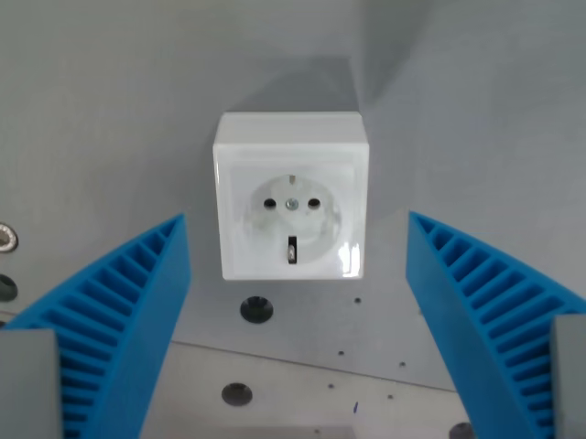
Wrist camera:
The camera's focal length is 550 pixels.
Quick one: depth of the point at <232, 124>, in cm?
About 23.6 cm.
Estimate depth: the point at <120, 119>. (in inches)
About 10.1 in.
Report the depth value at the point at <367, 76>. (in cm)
About 24.6 cm.
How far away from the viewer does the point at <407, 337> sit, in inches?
About 12.2 in.
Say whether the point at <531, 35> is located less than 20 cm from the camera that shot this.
No.
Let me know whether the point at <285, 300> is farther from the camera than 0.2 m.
Yes.
